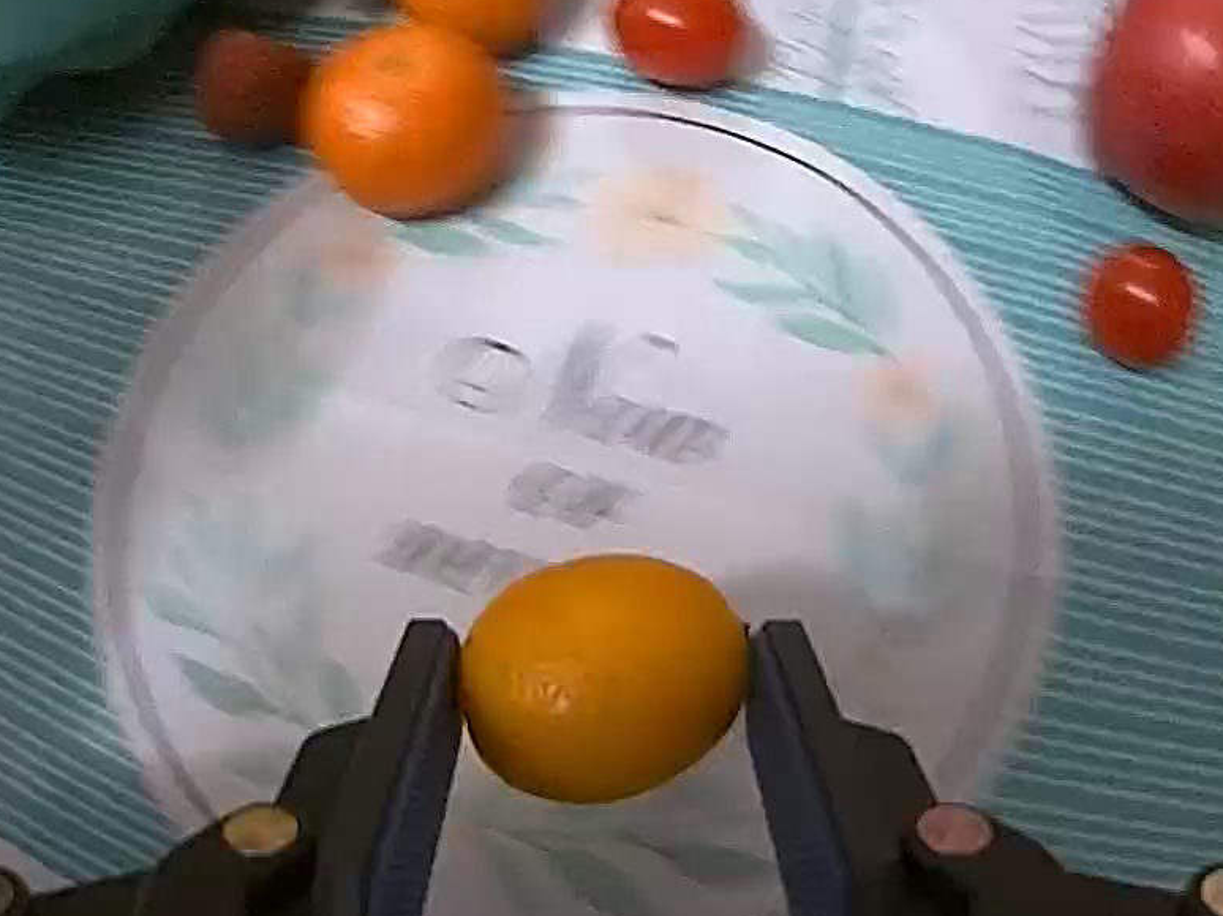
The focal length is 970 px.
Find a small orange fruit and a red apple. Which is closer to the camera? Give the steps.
Small orange fruit: at (601, 673), depth ≈ 10.5 cm
Red apple: at (1198, 82), depth ≈ 17.0 cm
Depths: 10.5 < 17.0
Answer: small orange fruit
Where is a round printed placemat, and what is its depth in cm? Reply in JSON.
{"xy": [583, 446], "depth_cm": 19.5}
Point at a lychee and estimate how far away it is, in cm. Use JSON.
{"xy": [250, 82], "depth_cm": 21.6}
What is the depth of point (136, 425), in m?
0.202
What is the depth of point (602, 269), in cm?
21.3
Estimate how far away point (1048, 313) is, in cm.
20.3
